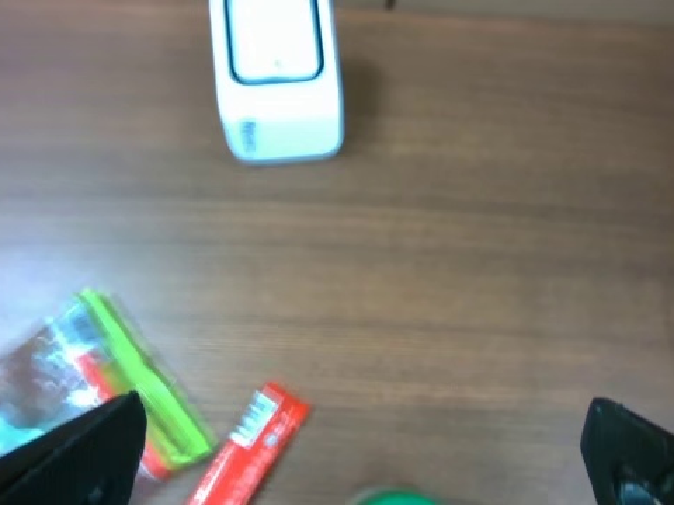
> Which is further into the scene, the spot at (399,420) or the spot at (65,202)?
The spot at (65,202).
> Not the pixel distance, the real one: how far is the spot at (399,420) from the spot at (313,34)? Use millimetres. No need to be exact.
About 285 millimetres.
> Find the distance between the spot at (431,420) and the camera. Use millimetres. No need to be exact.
About 299 millimetres.
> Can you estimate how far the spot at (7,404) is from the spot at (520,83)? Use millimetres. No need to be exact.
About 473 millimetres.
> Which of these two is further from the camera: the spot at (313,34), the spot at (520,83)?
The spot at (520,83).
